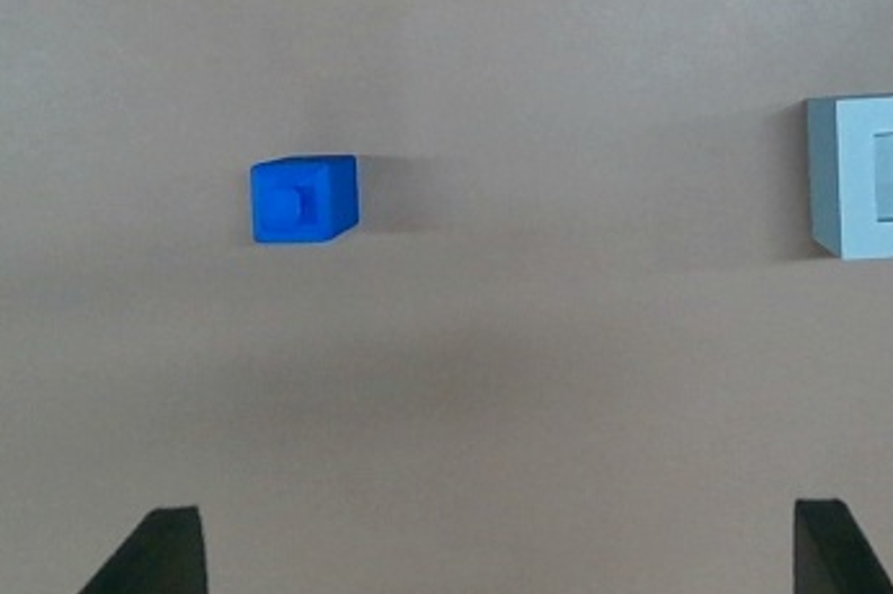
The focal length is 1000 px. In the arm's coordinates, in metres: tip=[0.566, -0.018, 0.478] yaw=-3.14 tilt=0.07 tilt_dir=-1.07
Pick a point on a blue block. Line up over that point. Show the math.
Blue block: at (305, 197)
Where the gripper would land: (585, 184)
Error right in the picture ≈ -0.158 m
Error up in the picture ≈ 0.002 m
Picture right, in the arm's axes = (cos(yaw), sin(yaw)) = (cos(-3.14), sin(-3.14)) = (-1.000, -0.002)
Picture up, in the arm's axes = (-sin(yaw), cos(yaw)) = (0.002, -1.000)
Move = error right · picture right + error up · picture up = -0.158 · (-1.000, -0.002) + 0.002 · (0.002, -1.000) = (0.158, -0.002) m
Goal = tip + move = (0.566, -0.018) + (0.158, -0.002) = (0.724, -0.020) m
Distance to move = √(0.158² + (-0.002)²) = 0.158 m
Lined up to begin with (within 0.02 m)? 0.158 ≥ 0.02, so no
